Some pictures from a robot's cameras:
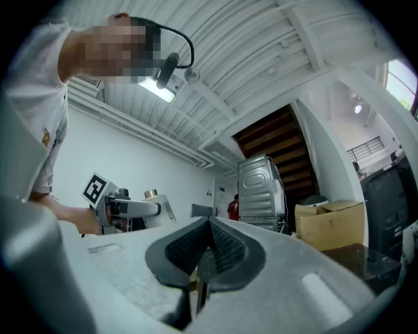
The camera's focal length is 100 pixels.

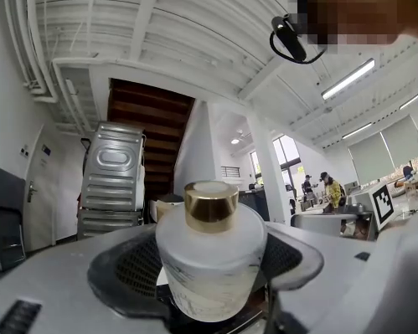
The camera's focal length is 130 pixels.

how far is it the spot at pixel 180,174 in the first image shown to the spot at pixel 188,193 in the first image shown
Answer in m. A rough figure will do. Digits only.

0.5

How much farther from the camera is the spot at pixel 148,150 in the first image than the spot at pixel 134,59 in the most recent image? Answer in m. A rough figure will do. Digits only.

1.1

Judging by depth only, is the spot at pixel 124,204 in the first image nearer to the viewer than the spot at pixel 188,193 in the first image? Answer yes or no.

yes

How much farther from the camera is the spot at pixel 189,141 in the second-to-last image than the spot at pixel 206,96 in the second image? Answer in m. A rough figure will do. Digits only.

0.9

